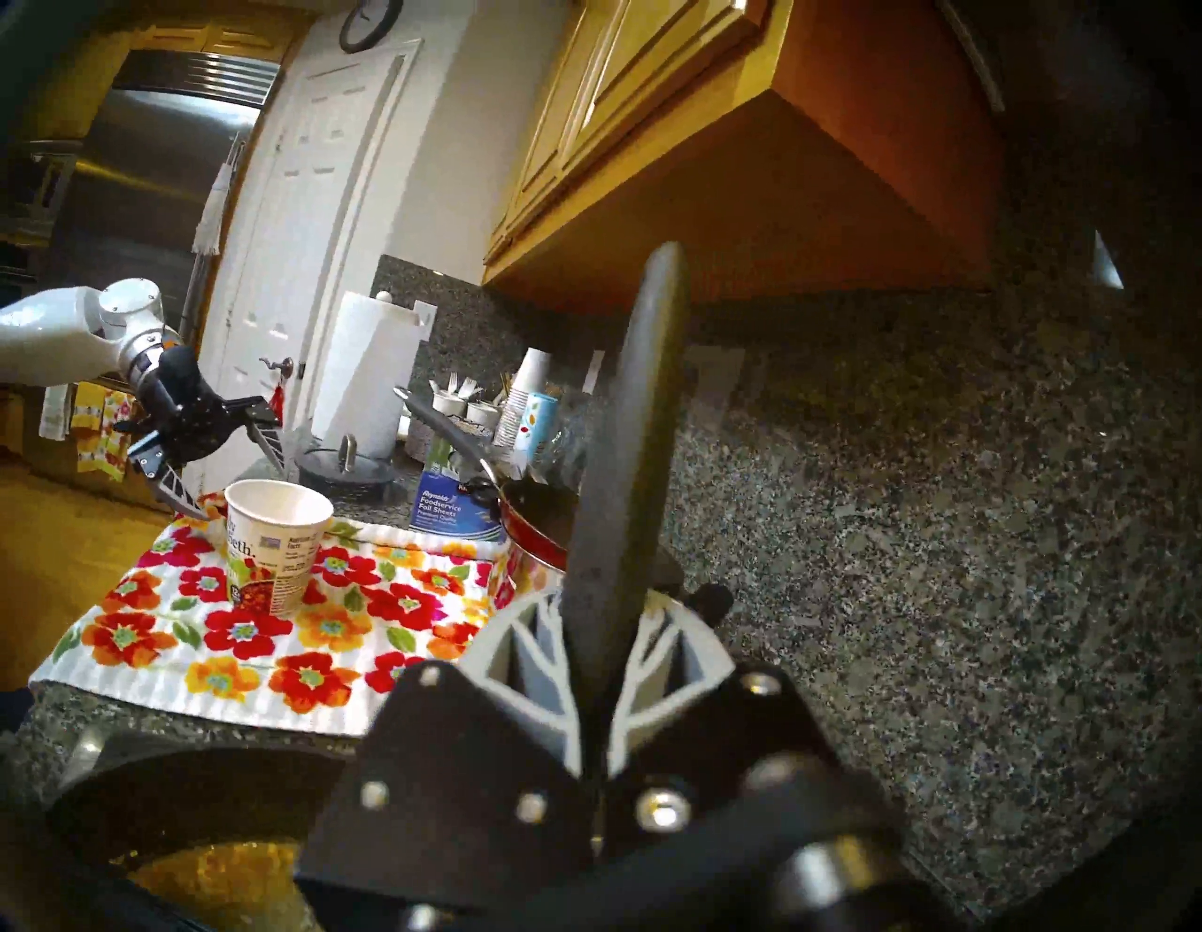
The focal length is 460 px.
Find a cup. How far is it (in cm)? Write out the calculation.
Pixel: (277, 522)
Edges: (227, 533), (314, 559)
Apparent size = sqrt((314 - 227)^2 + (559 - 533)^2) = 91 px
True size: about 7.1 cm
Depth = focal length * true size / apparent size = 460 * 7.1 / 91 = 35.9 cm
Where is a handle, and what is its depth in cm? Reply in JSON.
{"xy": [419, 406], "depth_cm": 52.5}
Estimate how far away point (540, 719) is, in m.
0.064
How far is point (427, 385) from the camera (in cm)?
144.3
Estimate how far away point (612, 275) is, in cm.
80.1
